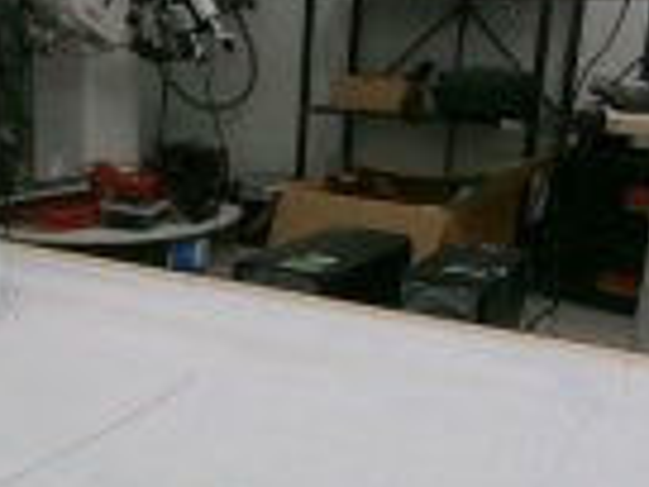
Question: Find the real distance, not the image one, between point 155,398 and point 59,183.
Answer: approx. 3.09 meters

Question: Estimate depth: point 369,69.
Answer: approx. 3.58 meters

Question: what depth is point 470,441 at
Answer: approx. 0.34 meters

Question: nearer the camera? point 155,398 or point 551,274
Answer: point 155,398

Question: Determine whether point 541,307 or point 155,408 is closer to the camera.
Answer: point 155,408

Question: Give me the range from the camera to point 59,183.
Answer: approx. 3.33 meters

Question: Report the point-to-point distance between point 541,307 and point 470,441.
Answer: approx. 2.63 meters

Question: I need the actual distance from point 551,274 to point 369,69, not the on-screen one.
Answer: approx. 1.01 meters

